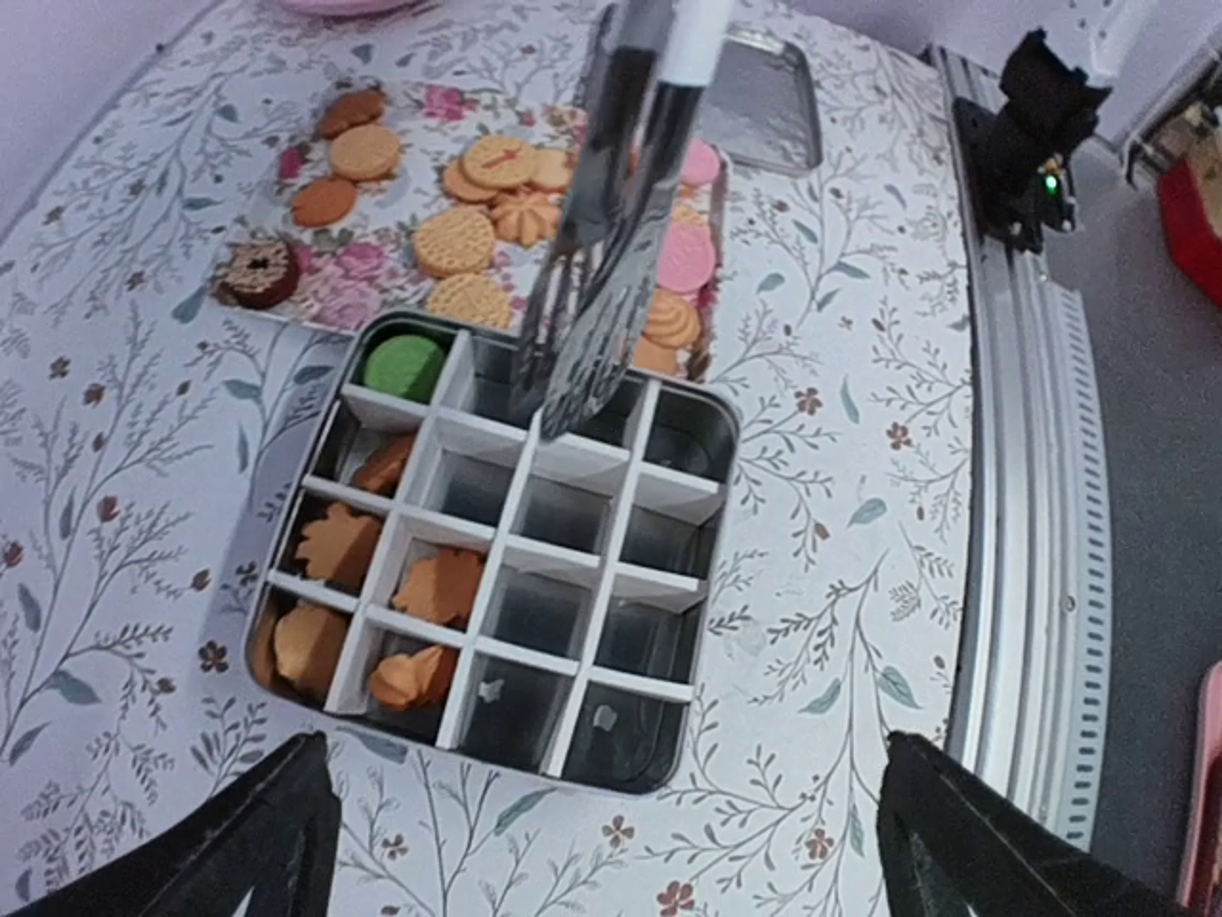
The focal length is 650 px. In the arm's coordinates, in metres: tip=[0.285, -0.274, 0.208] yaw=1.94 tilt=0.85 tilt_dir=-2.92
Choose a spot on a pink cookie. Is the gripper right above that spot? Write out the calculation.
Pink cookie: pixel (690, 258)
Spot straight below the gripper: (539, 729)
Gap right in the picture: about 0.079 m
Gap up in the picture: about 0.255 m
Picture right, in the arm's axes = (cos(yaw), sin(yaw)) = (cos(1.94), sin(1.94)) = (-0.361, 0.933)
Picture up, in the arm's axes = (-sin(yaw), cos(yaw)) = (-0.933, -0.361)
Move = gap right * picture right + gap up * picture up = 0.079 * (-0.361, 0.933) + 0.255 * (-0.933, -0.361) = (-0.266, -0.018) m
New position = tip + move = (0.285, -0.274) + (-0.266, -0.018) = (0.019, -0.292) m
Distance to move = sqrt((-0.266)^2 + (-0.018)^2) = 0.267 m
Lined up (within 0.02 m)? 0.267 >= 0.02, so no
